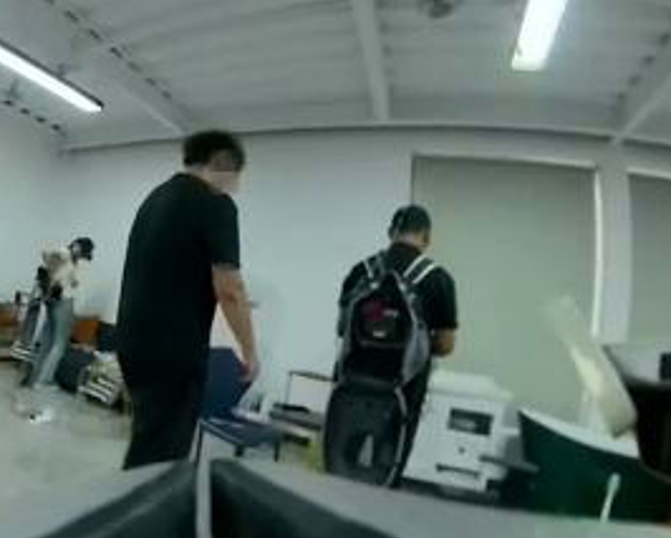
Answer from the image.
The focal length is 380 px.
whats closer to the camera the spot at [515, 180] or the spot at [303, 8] Answer: spot at [303, 8]
whats closer to the camera the spot at [508, 104] or the spot at [104, 137] Answer: spot at [508, 104]
At what distance from the camera does the spot at [440, 92] appear in centimeters? Leave out the unit. Answer: 297
What's the z-distance of the spot at [250, 299] from the camera in centimeters? Leave out the unit. Answer: 324
how far away is the spot at [293, 248] from the camera in this shot
I need it in centimeters. Leave out the unit. Answer: 327
Length of the straight line joining the spot at [104, 137] and the spot at [440, 92] in centimeters? Leave out the unit. Answer: 338
